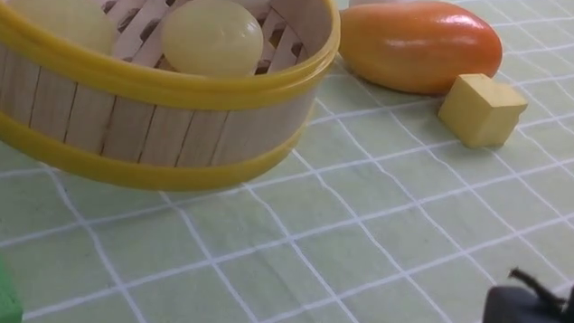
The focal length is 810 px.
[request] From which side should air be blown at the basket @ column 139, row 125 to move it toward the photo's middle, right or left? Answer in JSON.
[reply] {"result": "left"}
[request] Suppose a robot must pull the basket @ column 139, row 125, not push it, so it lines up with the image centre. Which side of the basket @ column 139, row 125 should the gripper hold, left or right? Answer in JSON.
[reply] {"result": "right"}
